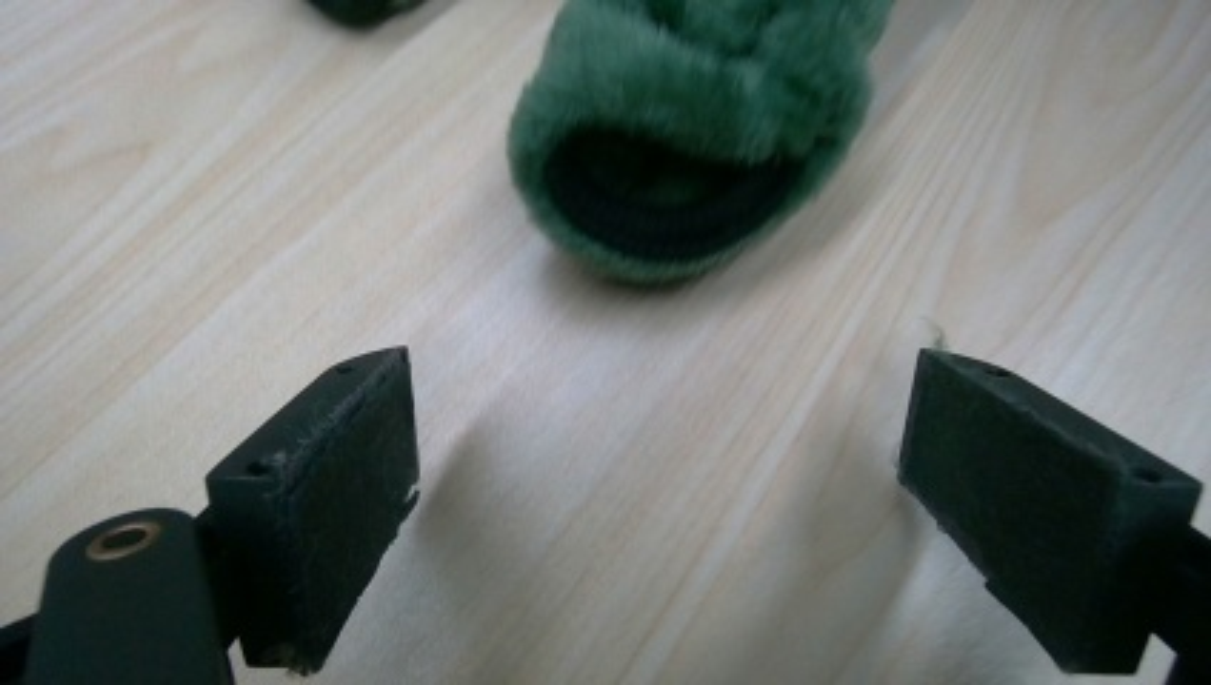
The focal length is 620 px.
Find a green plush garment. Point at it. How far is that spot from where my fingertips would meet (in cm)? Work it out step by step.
Where the fingertips would meet: pixel (658, 383), depth ~ 11.4 cm
Green plush garment: pixel (692, 107), depth ~ 9.7 cm
Forward = object depth - fingertip depth = 9.7 - 11.4 = -1.7 cm
Right of the fingertips ~ 0.4 cm
Down from the fingertips ~ -4.5 cm
Straight-line distance = sqrt(forward**2 + right**2 + down**2) = sqrt((-1.7)**2 + 0.4**2 + (-4.5)**2) = 4.8 cm
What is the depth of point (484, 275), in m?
0.125
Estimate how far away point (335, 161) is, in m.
0.138
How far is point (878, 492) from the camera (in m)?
0.105
